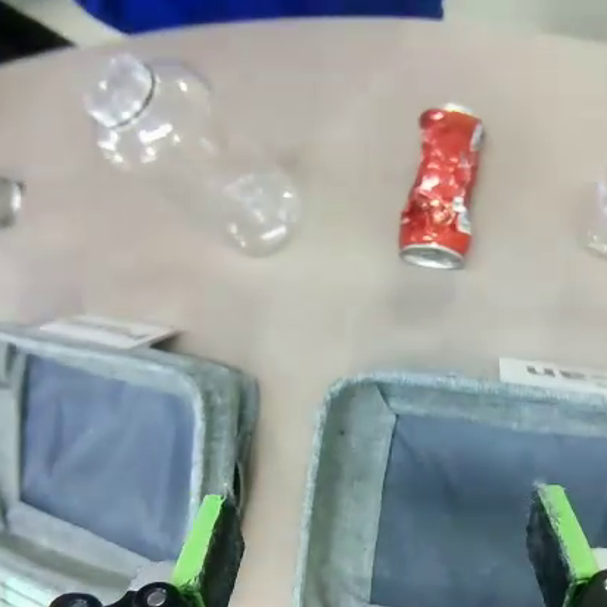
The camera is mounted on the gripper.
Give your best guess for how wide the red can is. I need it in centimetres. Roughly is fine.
It's about 5 cm across.
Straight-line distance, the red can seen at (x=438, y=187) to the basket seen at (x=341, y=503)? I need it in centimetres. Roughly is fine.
25 cm
